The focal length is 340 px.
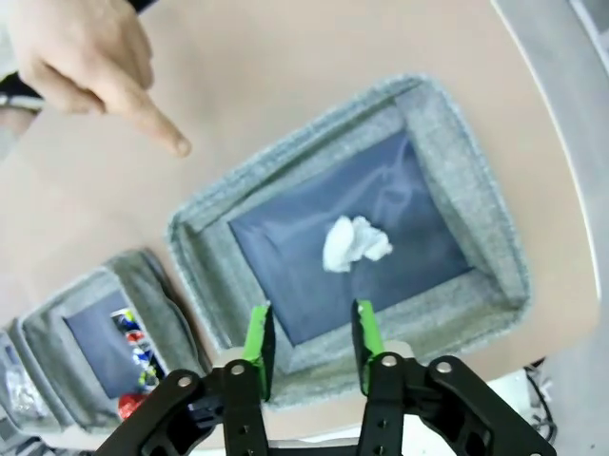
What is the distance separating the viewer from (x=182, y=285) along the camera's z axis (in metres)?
0.406

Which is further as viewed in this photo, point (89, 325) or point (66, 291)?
point (89, 325)

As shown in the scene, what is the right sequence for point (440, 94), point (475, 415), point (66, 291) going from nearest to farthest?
point (475, 415)
point (440, 94)
point (66, 291)

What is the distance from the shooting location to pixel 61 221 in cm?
44.4

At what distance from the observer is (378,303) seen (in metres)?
0.351

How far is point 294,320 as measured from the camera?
372 mm

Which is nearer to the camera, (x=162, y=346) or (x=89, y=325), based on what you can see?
(x=162, y=346)

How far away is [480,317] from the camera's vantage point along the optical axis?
0.292m

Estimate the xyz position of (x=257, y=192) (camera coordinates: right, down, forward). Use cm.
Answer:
(-4.5, -4.2, 34.0)

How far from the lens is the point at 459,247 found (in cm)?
32.3

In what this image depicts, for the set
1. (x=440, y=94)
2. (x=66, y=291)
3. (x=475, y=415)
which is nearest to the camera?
(x=475, y=415)

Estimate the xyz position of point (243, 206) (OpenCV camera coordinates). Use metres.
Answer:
(-0.061, -0.029, 0.354)

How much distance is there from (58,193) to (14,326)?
0.839 ft

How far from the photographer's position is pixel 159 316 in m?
0.367

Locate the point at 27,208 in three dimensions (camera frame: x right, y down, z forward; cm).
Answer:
(-47.4, -4.6, 46.3)

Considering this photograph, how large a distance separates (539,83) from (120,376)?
0.682 meters

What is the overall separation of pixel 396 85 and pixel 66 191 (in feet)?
1.528

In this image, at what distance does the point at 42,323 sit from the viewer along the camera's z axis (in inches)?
17.27

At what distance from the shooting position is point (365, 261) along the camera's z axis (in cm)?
34.7

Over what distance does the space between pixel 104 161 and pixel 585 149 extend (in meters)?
1.450

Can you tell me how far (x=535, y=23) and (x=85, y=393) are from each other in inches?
66.79

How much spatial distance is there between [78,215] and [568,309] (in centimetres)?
65.2
